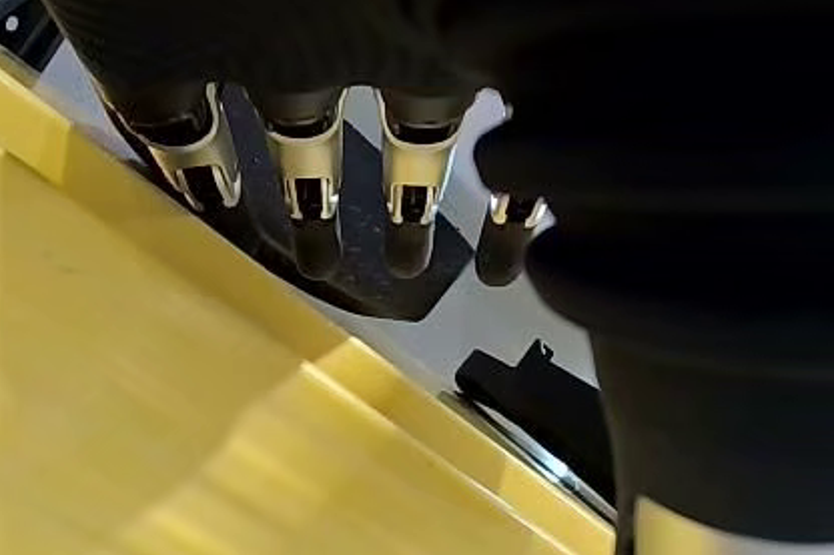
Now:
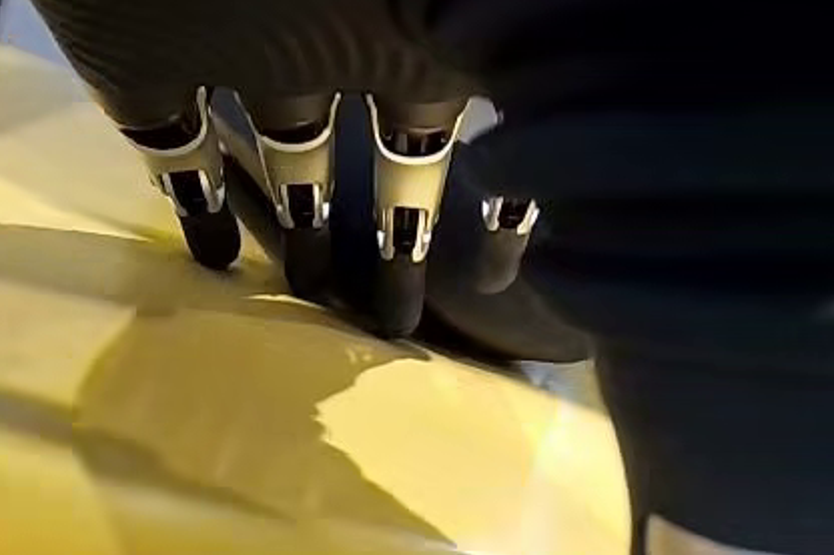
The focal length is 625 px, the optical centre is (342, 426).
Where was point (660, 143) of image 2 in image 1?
on the gripper
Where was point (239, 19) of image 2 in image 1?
on the gripper
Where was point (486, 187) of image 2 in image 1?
on the gripper
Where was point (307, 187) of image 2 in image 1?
on the gripper
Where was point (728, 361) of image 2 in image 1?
on the gripper
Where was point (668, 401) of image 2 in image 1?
on the gripper
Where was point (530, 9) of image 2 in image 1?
on the gripper
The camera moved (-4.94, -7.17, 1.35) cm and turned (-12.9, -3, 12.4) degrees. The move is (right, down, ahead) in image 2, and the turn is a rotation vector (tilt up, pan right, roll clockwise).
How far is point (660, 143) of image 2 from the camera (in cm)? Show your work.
Match in image 1: it moves with the camera, so can't triangulate
Estimated depth ≈ 4.8 cm
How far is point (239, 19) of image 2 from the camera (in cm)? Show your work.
Match in image 1: it moves with the camera, so can't triangulate
Estimated depth ≈ 7.2 cm
